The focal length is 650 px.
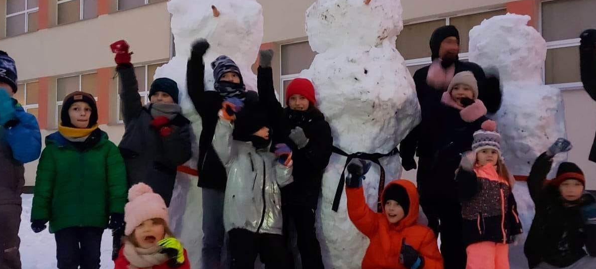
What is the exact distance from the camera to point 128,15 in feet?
44.8

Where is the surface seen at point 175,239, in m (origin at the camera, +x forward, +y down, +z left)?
(3.24, 0.51, 0.60)

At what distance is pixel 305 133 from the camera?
12.7 ft

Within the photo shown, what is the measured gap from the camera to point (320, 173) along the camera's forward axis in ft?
13.0

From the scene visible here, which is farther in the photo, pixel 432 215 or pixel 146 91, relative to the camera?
pixel 146 91

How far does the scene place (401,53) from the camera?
9.82 metres

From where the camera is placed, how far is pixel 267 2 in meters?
11.3

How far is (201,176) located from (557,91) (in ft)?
7.55

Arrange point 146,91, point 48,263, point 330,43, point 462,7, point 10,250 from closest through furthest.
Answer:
point 10,250, point 330,43, point 48,263, point 462,7, point 146,91

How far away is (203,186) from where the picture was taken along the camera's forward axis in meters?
3.95

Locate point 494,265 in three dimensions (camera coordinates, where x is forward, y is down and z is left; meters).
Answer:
(3.58, 0.73, -1.10)

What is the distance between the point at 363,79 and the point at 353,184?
69 cm

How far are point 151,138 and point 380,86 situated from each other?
1382 mm

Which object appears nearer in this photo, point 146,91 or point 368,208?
point 368,208

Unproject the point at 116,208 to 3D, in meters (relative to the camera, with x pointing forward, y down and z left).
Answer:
(3.70, 0.41, 1.01)

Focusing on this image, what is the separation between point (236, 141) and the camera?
3.86m

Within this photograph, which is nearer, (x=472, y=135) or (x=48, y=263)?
(x=472, y=135)

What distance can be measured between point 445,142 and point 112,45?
2.12 m

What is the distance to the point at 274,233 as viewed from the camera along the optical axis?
3.78 metres

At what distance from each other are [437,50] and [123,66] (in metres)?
1.98

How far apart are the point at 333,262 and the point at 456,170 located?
3.02ft

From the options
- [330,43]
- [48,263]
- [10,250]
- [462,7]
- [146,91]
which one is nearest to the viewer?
[10,250]

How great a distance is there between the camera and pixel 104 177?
373 cm
